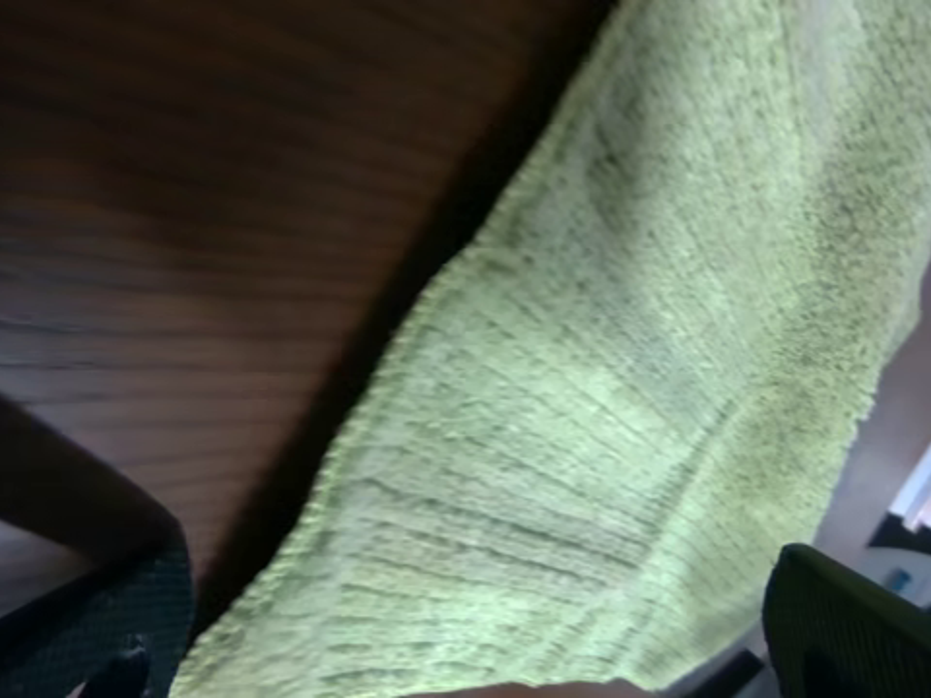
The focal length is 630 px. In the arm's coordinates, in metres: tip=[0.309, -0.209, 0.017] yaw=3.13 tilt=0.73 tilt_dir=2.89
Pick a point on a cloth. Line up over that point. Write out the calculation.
Cloth: pixel (596, 435)
Spot straight below the gripper: (367, 473)
Error right in the picture: about 0.063 m
Error up in the picture: about -0.026 m (measured parallel to the ground, though from here the point appears above the landing spot)
Picture right, in the arm's axes = (cos(yaw), sin(yaw)) = (cos(3.13), sin(3.13)) = (-1.000, 0.012)
Picture up, in the arm's axes = (-sin(yaw), cos(yaw)) = (-0.012, -1.000)
Move = error right * picture right + error up * picture up = 0.063 * (-1.000, 0.012) + (-0.026) * (-0.012, -1.000) = (-0.063, 0.027) m
New position = tip + move = (0.309, -0.209) + (-0.063, 0.027) = (0.246, -0.182) m
Distance to move = sqrt((-0.063)^2 + 0.027^2) = 0.069 m
Lined up to begin with (within 0.02 m)? 0.069 >= 0.02, so no
